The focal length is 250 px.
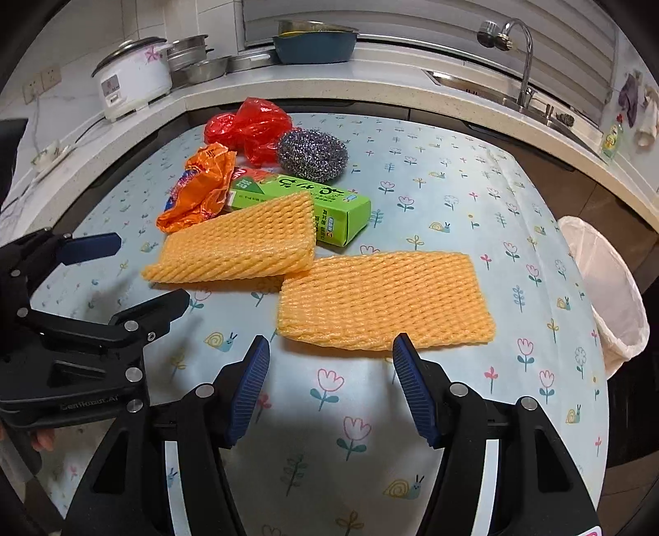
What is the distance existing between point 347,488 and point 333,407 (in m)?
0.046

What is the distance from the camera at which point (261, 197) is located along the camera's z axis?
19.5 centimetres

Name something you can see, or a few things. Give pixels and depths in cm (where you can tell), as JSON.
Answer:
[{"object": "white rice cooker", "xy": [132, 76]}, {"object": "pale bag", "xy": [606, 289]}, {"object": "flower-print tablecloth", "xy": [433, 198], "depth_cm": 23.0}, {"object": "curved tap", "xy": [529, 60]}, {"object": "blue basin", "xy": [315, 43]}, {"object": "stone worktop", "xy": [330, 83], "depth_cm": 36.4}]

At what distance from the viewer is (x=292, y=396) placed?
125 mm

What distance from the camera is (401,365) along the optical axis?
0.105 m

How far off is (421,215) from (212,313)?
7.35 inches

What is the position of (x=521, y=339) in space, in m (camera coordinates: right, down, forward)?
(0.132, 0.043, 0.137)

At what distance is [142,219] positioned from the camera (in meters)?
0.231

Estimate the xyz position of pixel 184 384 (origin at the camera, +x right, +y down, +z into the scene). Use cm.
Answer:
(-8.9, 6.5, 12.7)

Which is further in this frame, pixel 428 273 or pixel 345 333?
pixel 428 273

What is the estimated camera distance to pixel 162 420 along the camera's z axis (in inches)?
2.40

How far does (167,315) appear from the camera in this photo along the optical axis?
10.8cm

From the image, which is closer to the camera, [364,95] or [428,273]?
[428,273]

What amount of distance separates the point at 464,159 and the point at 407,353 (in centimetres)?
31.6

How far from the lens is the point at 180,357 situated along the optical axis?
137 mm

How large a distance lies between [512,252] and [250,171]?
26.1 cm

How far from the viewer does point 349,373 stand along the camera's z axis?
133 mm

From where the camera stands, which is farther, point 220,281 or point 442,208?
point 442,208
